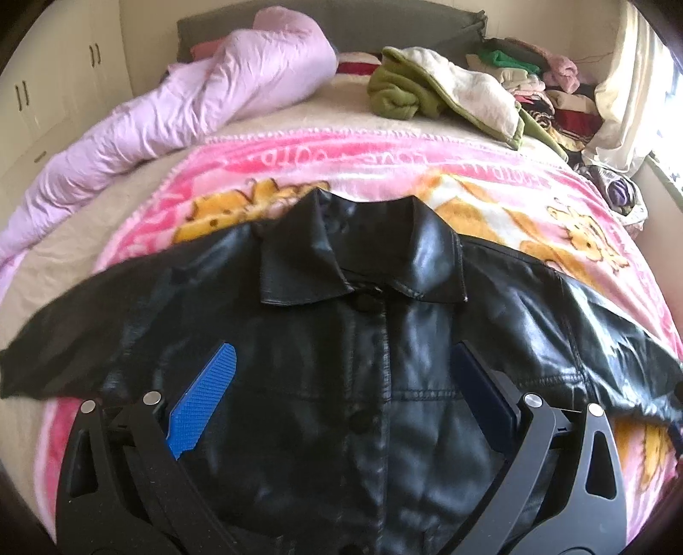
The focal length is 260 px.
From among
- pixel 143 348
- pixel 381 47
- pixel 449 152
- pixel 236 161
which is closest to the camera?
pixel 143 348

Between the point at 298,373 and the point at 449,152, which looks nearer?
the point at 298,373

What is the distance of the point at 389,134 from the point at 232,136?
34.2 cm

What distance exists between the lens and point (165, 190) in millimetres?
362

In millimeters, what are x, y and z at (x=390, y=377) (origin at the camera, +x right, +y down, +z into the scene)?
(37, 80, 186)

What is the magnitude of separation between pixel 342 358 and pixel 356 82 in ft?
3.906

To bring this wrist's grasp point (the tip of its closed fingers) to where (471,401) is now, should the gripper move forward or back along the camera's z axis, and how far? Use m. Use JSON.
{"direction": "back", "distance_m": 0.045}

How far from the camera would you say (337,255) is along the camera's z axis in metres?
0.243

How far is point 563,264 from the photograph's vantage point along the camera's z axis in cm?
27.5

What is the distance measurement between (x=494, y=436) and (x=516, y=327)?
0.561 feet

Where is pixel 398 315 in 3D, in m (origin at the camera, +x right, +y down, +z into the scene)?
(0.048, 0.037, 0.219)

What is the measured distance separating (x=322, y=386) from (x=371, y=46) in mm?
1809

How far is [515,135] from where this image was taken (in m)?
0.560

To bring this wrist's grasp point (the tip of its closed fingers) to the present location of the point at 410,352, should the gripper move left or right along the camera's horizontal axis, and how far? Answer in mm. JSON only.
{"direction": "right", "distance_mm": 56}

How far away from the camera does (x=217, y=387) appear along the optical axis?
9.0 centimetres

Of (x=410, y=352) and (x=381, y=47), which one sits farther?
(x=381, y=47)

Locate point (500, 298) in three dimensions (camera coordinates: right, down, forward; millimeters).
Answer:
(152, 25, 217)

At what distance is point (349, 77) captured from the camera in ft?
3.455

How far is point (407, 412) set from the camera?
0.169 metres

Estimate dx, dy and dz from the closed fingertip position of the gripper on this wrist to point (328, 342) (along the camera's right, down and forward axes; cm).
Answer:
(-1.0, 2.1, 7.2)

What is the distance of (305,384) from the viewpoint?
0.595 ft

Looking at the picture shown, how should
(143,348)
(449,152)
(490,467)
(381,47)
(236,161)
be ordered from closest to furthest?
(490,467), (143,348), (236,161), (449,152), (381,47)

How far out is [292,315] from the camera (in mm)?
216

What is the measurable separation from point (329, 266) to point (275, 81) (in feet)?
2.114

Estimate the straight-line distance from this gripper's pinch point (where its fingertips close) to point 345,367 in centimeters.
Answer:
7.0

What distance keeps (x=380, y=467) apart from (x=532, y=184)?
0.555m

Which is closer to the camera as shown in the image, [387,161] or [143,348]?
[143,348]
